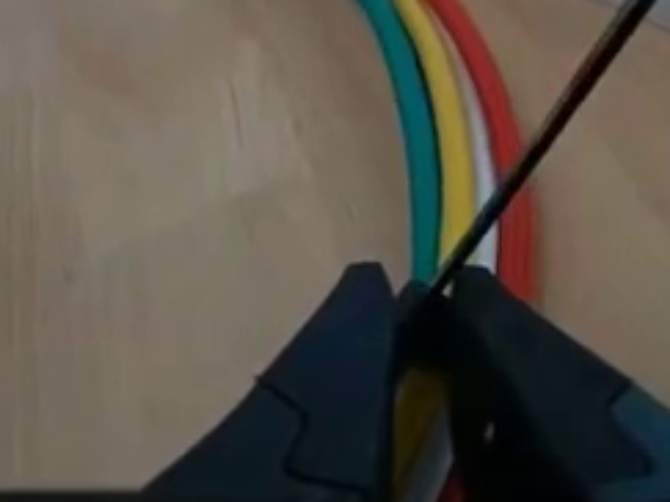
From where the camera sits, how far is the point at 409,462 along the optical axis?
0.111 metres

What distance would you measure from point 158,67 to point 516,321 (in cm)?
10.7

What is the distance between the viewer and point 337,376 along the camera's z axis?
78 mm

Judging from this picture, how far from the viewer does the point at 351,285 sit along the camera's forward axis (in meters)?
0.101

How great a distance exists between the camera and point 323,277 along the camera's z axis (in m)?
0.138

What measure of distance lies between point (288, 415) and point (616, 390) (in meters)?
0.027

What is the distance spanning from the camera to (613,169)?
0.432ft

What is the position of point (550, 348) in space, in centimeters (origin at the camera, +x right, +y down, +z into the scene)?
(2.0, 0.9, 8.3)

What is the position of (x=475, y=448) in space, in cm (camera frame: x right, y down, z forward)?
(1.4, 1.9, 9.0)

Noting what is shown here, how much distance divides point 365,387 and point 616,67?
0.086m

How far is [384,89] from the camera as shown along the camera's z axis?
15.3 cm

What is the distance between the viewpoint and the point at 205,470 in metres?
0.064

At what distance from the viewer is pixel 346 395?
2.93 inches

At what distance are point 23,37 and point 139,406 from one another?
9.7cm

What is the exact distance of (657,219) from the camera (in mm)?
126

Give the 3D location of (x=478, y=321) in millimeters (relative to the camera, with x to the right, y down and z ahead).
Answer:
(14, 7, 91)

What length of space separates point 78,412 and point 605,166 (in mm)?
88
